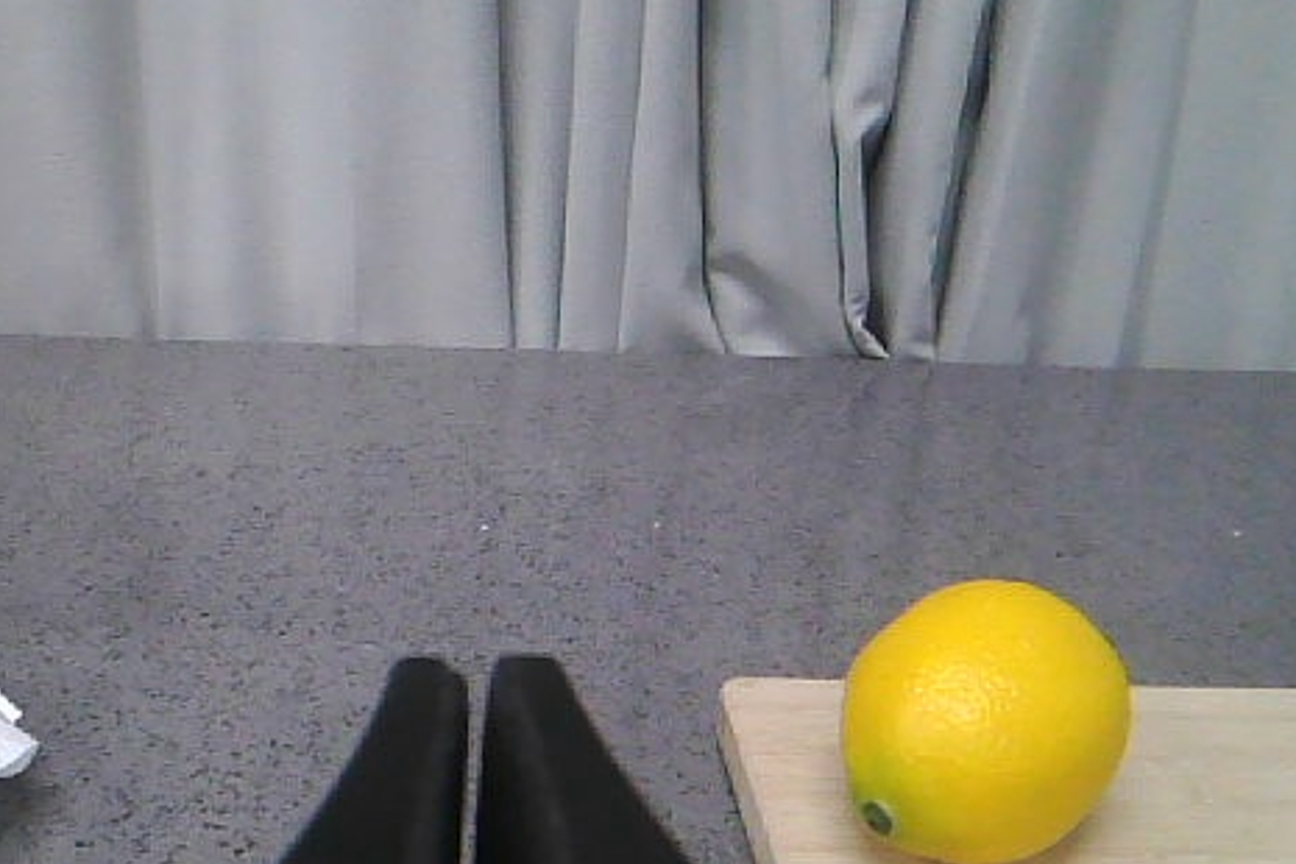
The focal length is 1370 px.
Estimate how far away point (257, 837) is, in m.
0.40
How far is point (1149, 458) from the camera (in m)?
0.66
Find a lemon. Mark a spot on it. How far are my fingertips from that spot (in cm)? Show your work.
Where the fingertips would meet: at (473, 755), depth ~ 11.6 cm
Lemon: at (988, 706), depth ~ 34.5 cm
Forward = object depth - fingertip depth = 34.5 - 11.6 = 22.9 cm
Right of the fingertips ~ 12.8 cm
Down from the fingertips ~ 5.2 cm
Distance = sqrt(forward**2 + right**2 + down**2) = sqrt(22.9**2 + 12.8**2 + 5.2**2) = 26.7 cm
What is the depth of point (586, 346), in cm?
75.6
